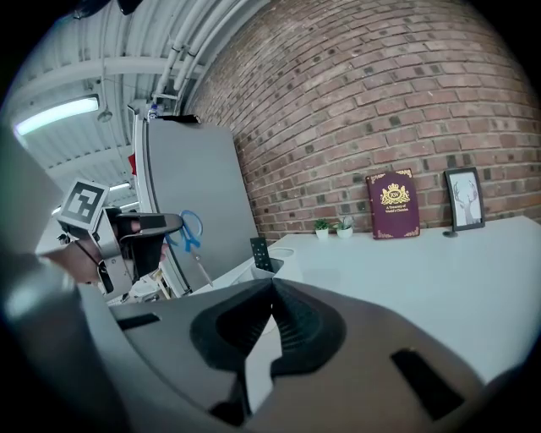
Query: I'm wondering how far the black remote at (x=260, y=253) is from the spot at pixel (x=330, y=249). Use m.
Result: approximately 0.292 m
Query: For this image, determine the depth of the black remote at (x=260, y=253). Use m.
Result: approximately 0.284 m
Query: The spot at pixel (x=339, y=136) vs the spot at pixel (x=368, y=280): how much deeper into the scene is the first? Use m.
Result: approximately 0.197 m
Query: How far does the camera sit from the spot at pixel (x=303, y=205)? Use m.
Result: approximately 0.642 m
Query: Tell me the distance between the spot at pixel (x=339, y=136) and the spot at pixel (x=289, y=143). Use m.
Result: approximately 0.244 m
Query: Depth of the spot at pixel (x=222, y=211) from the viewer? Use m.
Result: approximately 0.665 m
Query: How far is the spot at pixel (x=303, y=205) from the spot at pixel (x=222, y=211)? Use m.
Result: approximately 0.431 m
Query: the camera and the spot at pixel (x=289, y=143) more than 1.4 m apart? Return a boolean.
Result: false
